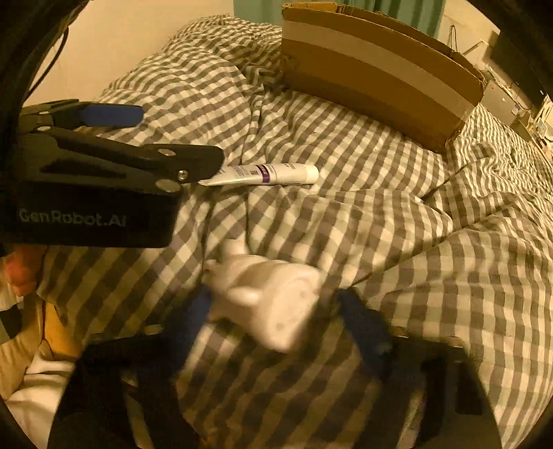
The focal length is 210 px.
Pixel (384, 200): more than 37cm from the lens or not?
No.
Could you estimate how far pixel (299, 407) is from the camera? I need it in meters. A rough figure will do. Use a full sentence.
The z-distance from the camera to pixel (299, 407) is 0.07m.
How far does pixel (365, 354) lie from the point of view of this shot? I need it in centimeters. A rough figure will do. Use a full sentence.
Looking through the camera, pixel (365, 354) is about 7cm away.
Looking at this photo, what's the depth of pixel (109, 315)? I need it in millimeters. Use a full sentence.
The estimated depth of pixel (109, 315) from the camera is 85mm.
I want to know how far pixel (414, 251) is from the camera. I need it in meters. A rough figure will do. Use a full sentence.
The z-distance from the camera to pixel (414, 251) is 0.13m.
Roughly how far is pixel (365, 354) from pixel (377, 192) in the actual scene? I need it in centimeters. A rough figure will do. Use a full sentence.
The actual distance between pixel (365, 354) and pixel (377, 192) is close to 16cm.
